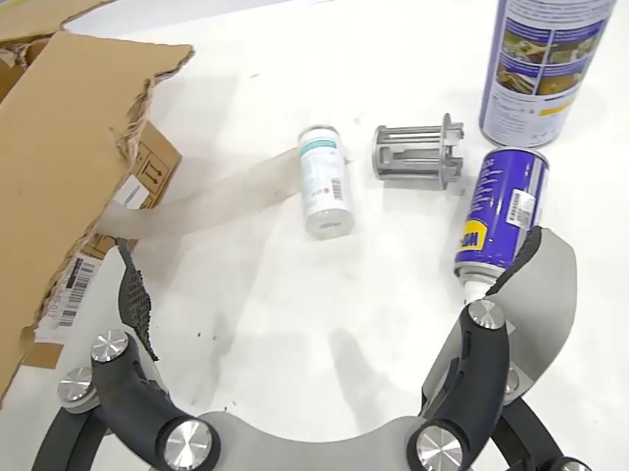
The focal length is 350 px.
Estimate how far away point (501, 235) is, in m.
0.209
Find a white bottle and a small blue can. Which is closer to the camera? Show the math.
White bottle: pixel (326, 182), depth ≈ 27.9 cm
Small blue can: pixel (501, 213), depth ≈ 21.4 cm
Depths: 21.4 < 27.9
Closer to the camera: small blue can
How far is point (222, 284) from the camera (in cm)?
30.3
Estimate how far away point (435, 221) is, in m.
0.273
